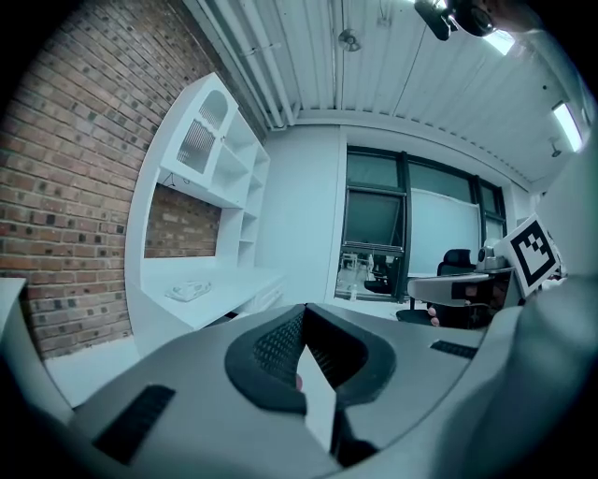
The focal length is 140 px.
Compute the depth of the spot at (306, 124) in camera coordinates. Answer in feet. 5.4
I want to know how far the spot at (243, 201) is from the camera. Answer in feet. 3.5
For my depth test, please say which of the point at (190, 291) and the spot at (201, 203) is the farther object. spot at (201, 203)
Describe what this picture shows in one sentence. A wide-angle view past a gripper shows a room with a brick wall, a white desk and shelving unit, large dark-framed windows, a black office chair and a white ceiling with exposed pipes.
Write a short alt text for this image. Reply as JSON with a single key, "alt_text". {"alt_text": "Fisheye view over a gripper in a room with a brick wall, a white desk with shelves, and dark-framed windows"}
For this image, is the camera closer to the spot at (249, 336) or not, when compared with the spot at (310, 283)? yes
